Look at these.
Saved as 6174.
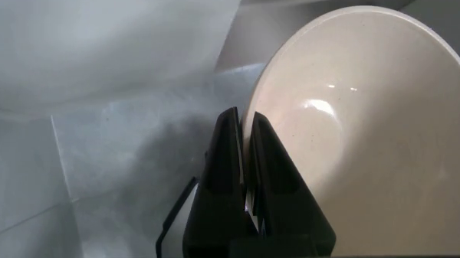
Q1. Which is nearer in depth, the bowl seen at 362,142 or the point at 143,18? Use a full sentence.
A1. Between the bowl seen at 362,142 and the point at 143,18, the one more in the foreground is the bowl seen at 362,142.

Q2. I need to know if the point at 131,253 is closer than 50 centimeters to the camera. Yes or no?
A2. no

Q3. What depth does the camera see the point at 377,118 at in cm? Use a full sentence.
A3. The distance between the camera and the point at 377,118 comes out to 17.3 centimeters.

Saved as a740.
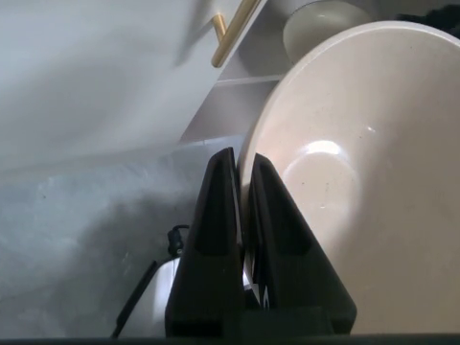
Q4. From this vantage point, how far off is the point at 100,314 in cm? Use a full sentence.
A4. The point at 100,314 is at a depth of 69.0 centimeters.

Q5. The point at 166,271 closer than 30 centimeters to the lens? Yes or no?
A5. no

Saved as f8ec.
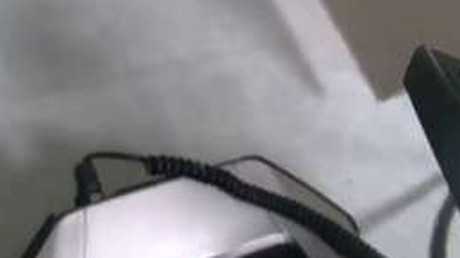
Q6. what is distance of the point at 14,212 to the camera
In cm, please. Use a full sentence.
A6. Measured from the camera, the point at 14,212 is 76.1 centimeters away.

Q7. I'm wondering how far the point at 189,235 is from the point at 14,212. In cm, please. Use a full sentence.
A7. distance from the point at 14,212 to the point at 189,235 is roughly 29.2 centimeters

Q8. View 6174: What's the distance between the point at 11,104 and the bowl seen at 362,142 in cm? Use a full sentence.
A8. A string stretched from the point at 11,104 to the bowl seen at 362,142 would measure 53.4 centimeters.

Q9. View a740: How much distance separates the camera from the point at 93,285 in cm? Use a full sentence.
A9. The camera is separated from the point at 93,285 by 69.6 centimeters.

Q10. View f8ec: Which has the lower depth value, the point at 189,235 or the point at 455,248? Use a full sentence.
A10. Weighing the point at 189,235 against the point at 455,248 for camera distance, the nearer is the point at 189,235.

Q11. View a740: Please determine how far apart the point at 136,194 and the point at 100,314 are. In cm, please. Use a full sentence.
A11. Taking depth into account, the point at 136,194 and the point at 100,314 are 28.8 centimeters apart.

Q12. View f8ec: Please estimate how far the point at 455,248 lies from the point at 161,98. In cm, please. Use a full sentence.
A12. As the crow flies, the point at 455,248 to the point at 161,98 is 55.2 centimeters.

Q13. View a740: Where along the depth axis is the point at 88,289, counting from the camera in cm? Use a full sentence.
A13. Measured from the camera, the point at 88,289 is 69.0 centimeters away.

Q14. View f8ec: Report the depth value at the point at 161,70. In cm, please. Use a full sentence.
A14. The point at 161,70 lies at roughly 90.3 centimeters from the camera.

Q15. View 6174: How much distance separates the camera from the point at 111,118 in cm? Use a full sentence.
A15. The point at 111,118 sits 68.4 centimeters from the camera.

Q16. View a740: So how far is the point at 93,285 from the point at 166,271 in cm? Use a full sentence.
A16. The vector from the point at 93,285 to the point at 166,271 has a length of 26.9 centimeters.

